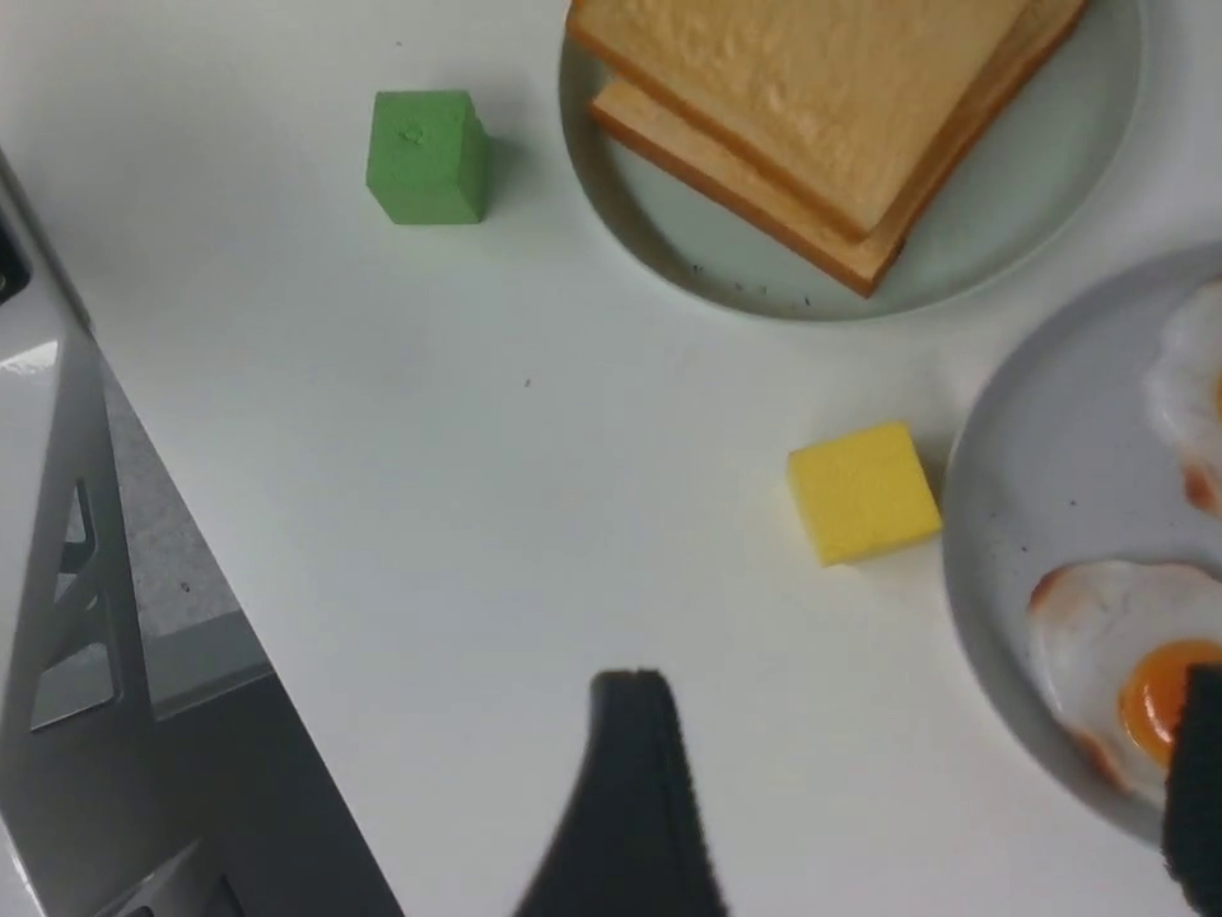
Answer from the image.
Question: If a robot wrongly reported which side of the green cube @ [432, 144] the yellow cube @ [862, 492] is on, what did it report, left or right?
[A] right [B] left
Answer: [B] left

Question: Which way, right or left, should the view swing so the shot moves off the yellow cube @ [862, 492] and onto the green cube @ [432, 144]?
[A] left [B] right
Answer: [A] left

